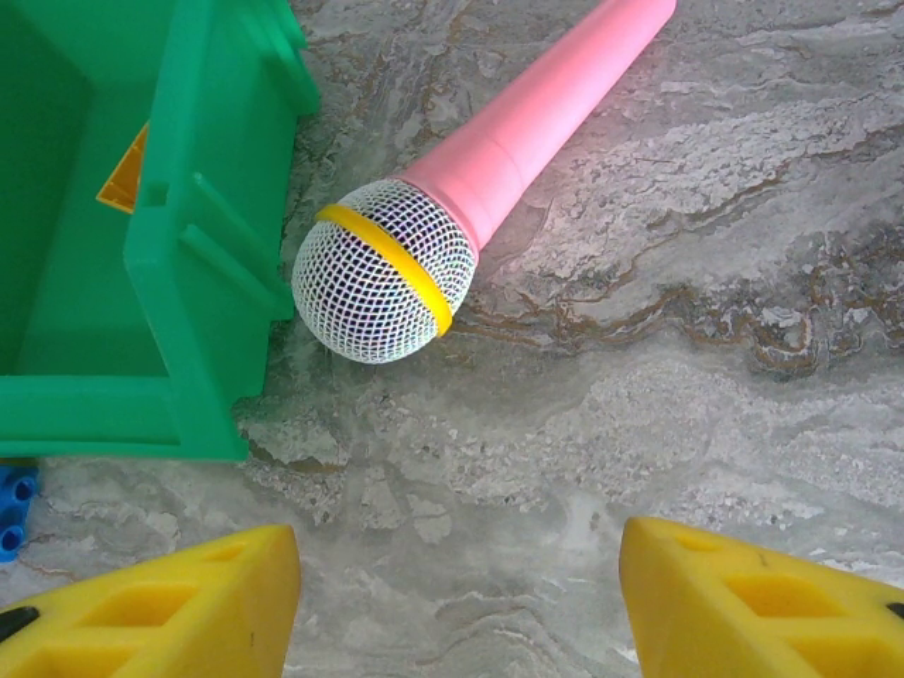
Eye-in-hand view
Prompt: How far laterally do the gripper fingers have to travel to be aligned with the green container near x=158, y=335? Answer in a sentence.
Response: Seen from the wrist camera, the green container near x=158, y=335 is offset from the fingertips by 7.3 centimetres left.

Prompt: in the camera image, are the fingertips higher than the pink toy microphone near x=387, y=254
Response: No.

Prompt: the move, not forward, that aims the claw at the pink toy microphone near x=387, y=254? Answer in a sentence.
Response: The lateral and vertical move bringing the gripper in line with the pink toy microphone near x=387, y=254 is 1.8 centimetres left and 2.9 centimetres up.

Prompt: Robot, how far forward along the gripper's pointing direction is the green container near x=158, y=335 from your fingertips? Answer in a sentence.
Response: The forward distance from the fingertips along the approach axis to the green container near x=158, y=335 is 5.2 centimetres.

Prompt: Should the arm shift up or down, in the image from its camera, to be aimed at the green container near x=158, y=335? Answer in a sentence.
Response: To point straight at the green container near x=158, y=335, the robot's hand shifts in its camera picture up.

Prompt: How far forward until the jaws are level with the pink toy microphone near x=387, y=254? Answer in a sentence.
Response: Along the tool axis, the pink toy microphone near x=387, y=254 sits beyond the tool tip by 7.4 centimetres.

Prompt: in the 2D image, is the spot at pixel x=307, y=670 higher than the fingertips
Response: No.

